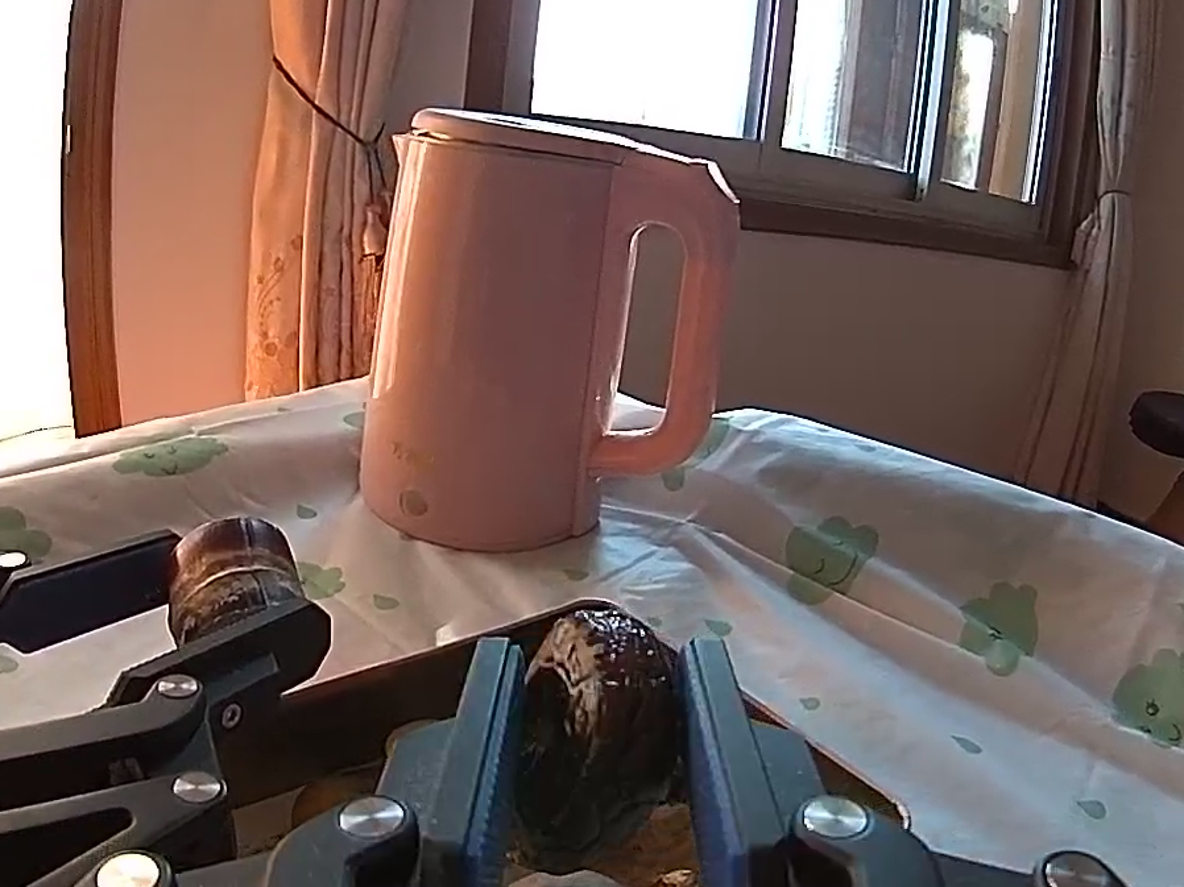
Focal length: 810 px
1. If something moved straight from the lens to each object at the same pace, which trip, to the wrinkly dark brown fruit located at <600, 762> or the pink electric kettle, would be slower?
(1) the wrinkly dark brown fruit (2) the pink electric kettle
(2)
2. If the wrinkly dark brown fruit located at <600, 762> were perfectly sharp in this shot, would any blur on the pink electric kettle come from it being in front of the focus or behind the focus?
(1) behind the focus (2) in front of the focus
(1)
